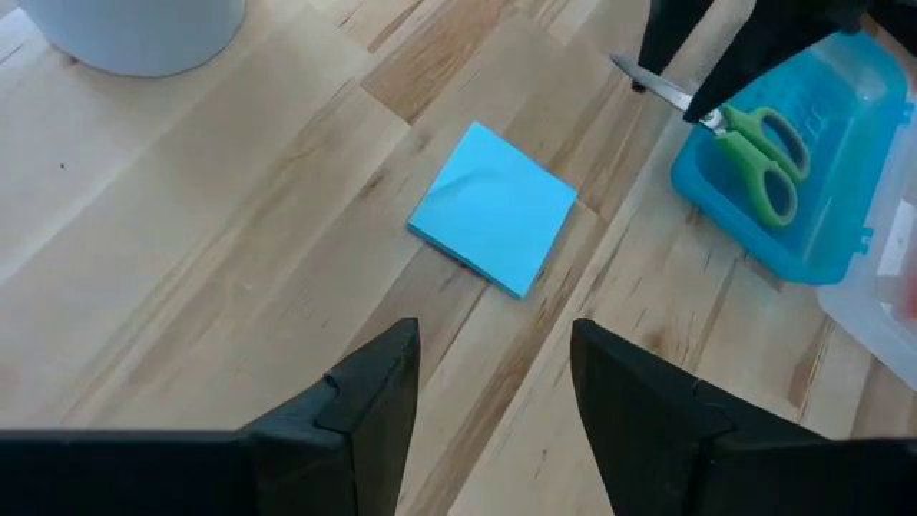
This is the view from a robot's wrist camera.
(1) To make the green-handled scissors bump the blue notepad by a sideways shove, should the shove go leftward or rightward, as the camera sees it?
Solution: Leftward.
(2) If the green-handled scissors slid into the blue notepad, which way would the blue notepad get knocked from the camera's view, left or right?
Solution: Left.
